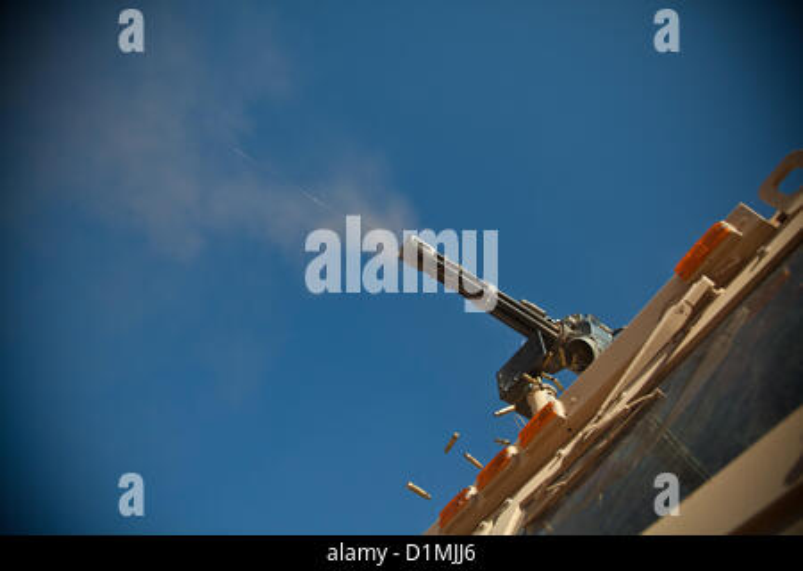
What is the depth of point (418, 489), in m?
8.215
